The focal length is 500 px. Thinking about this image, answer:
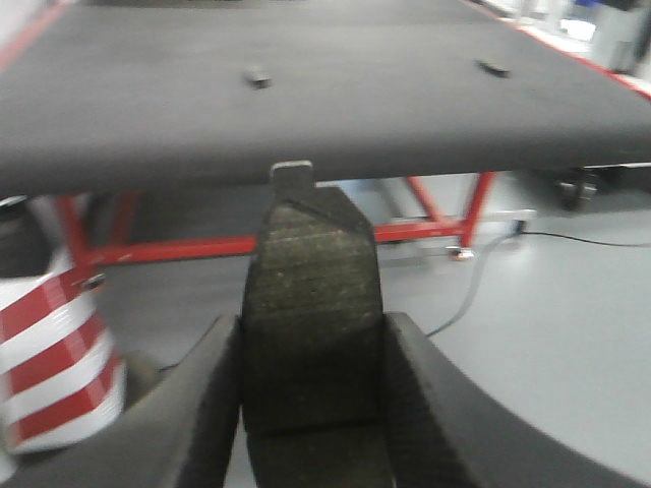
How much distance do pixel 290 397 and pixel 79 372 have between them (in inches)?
42.22

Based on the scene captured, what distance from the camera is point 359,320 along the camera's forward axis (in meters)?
0.116

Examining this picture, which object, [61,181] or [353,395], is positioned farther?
[61,181]

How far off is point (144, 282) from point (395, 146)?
1.173 m

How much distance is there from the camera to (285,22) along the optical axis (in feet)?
4.467

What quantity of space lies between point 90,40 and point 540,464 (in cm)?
130.5

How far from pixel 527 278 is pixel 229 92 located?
1.344 m

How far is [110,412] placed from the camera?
3.698 ft

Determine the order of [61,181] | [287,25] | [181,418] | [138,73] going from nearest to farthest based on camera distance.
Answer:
[181,418]
[61,181]
[138,73]
[287,25]

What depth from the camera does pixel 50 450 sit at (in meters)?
1.101

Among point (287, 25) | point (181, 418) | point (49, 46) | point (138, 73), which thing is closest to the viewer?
point (181, 418)

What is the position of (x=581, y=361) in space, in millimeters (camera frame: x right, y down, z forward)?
(801, 415, 1509)

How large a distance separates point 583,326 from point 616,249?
52.3 cm

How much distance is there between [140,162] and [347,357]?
727 mm

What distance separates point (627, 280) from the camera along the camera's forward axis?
1830mm

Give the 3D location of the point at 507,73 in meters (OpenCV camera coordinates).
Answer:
(0.408, -0.313, 1.059)

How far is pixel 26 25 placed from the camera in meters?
1.274

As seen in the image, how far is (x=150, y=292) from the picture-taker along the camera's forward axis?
166.9 cm

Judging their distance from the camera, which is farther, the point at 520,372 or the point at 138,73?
the point at 520,372

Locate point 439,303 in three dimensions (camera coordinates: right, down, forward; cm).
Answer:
(42.7, 27.3, 168.7)

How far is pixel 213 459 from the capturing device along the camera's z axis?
0.088 meters

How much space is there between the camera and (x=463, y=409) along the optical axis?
80 mm

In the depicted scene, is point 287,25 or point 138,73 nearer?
point 138,73
